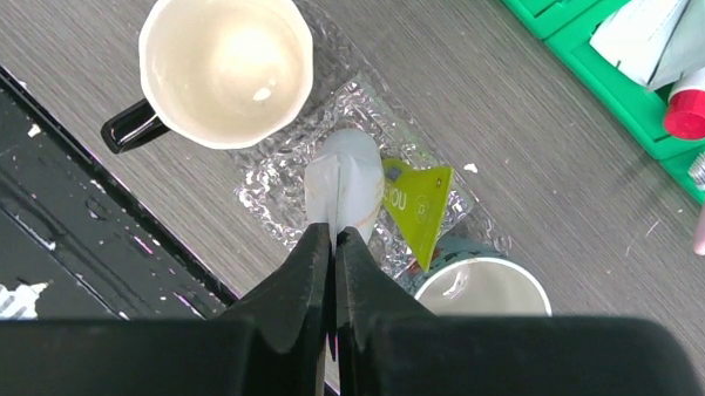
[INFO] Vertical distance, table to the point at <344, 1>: 0 millimeters.
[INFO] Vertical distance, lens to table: 365 millimeters.
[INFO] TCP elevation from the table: 219 millimeters.
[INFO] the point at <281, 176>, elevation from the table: 87 millimeters.
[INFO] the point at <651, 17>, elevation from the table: 51 millimeters.
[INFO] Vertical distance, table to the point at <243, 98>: 17 millimeters.
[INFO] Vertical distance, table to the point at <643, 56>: 51 millimeters.
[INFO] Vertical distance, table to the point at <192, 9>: 113 millimeters.
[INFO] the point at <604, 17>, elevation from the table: 61 millimeters.
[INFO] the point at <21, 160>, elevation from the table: 0 millimeters.
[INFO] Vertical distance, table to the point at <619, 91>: 40 millimeters.
